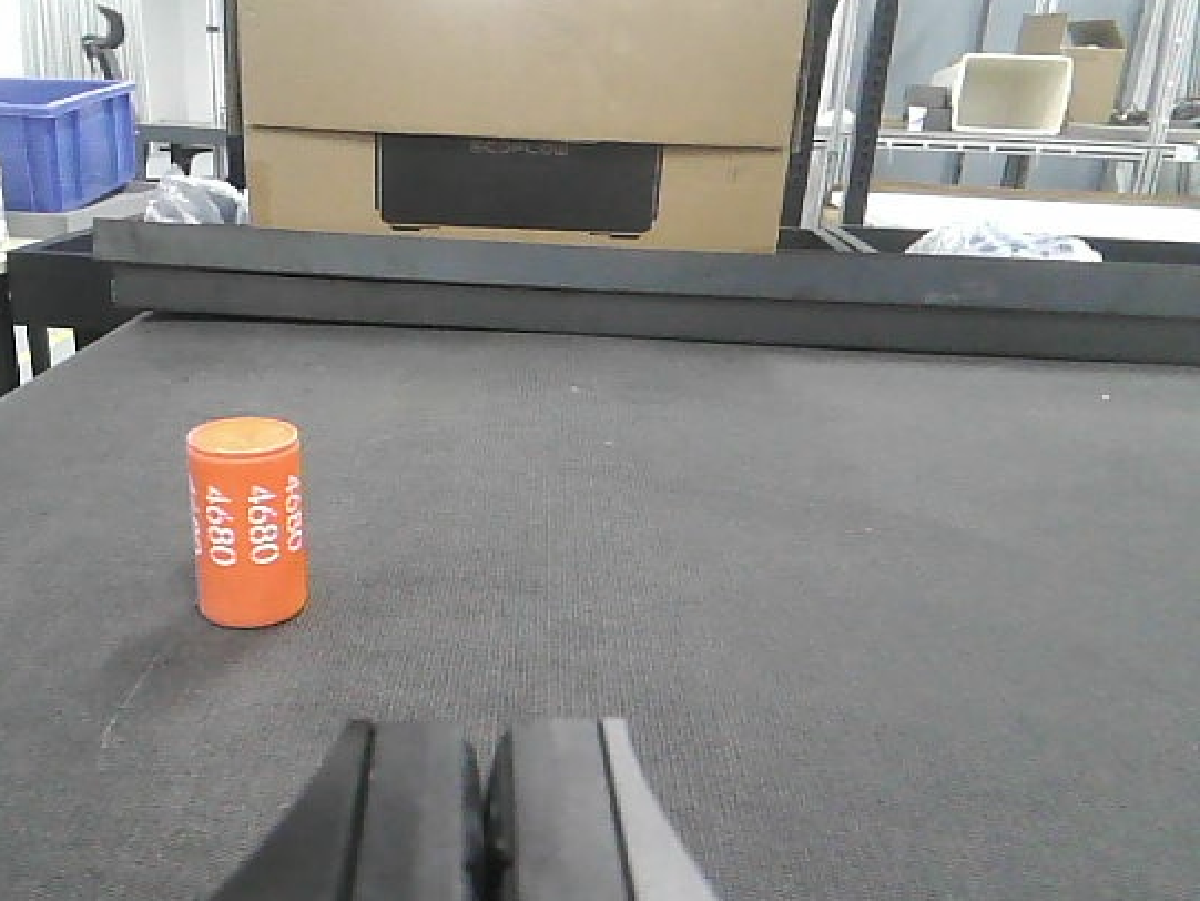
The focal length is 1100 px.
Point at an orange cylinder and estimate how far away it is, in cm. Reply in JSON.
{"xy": [249, 527], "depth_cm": 44.7}
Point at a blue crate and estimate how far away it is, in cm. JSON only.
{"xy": [1, 125], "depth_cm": 149.2}
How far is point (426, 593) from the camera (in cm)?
50.1
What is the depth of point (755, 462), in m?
0.680
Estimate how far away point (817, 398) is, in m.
0.815
